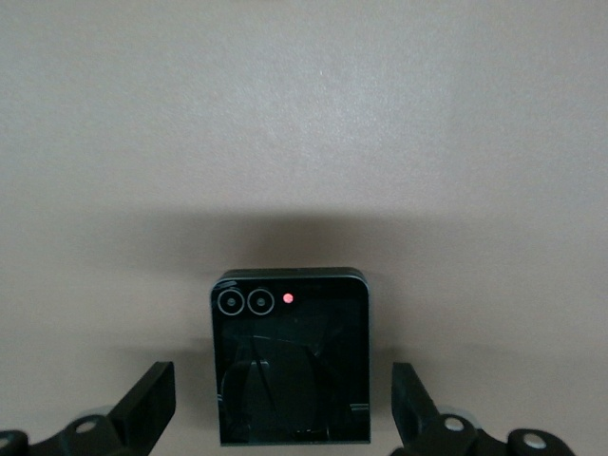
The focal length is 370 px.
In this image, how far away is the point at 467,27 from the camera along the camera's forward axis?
0.158 meters

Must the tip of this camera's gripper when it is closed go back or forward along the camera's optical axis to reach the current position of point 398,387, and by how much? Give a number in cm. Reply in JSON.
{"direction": "back", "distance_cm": 2.7}

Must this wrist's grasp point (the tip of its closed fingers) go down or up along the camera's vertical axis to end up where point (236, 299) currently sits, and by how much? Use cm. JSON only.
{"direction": "up", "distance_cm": 3.4}

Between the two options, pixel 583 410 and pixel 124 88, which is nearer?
pixel 124 88

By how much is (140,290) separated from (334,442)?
0.377 feet

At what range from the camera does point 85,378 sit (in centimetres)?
18.3

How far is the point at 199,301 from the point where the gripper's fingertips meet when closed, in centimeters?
5.2

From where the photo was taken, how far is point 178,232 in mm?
172

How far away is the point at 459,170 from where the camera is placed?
0.547 ft

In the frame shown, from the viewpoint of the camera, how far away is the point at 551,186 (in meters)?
0.168

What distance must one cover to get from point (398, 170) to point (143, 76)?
121 millimetres

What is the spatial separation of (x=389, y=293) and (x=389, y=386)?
0.158ft

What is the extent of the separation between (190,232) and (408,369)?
0.112m

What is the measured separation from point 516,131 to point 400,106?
5.4cm

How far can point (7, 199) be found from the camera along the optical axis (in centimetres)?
17.0

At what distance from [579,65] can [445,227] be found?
9.0 cm

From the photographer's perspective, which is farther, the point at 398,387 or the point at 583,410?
the point at 583,410

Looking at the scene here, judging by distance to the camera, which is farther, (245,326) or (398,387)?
(245,326)

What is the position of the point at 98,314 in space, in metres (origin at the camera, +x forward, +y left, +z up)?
(0.178, 0.102, -0.040)

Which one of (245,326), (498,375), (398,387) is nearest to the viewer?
(398,387)

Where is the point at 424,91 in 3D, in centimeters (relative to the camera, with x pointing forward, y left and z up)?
(16.2, -5.2, 6.2)

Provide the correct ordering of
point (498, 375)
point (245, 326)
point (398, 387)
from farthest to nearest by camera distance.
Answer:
1. point (498, 375)
2. point (245, 326)
3. point (398, 387)

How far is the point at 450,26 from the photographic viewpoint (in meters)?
0.158

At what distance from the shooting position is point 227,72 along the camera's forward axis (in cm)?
16.2

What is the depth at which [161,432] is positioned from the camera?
0.137 m

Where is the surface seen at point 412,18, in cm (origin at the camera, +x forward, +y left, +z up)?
(15.8, -4.6, 9.2)

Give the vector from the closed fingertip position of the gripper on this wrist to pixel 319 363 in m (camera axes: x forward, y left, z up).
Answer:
(-0.005, -0.016, 0.005)
